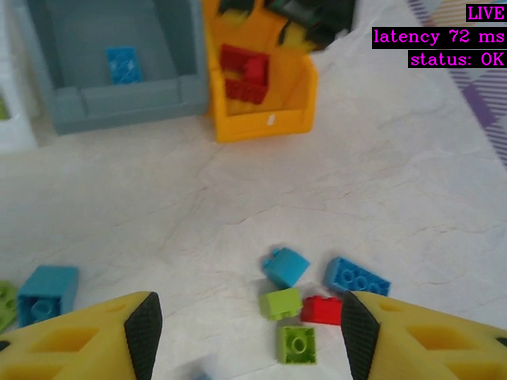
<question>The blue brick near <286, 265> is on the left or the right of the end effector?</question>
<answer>right</answer>
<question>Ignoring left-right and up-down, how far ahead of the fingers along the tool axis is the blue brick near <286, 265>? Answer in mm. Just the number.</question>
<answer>172</answer>
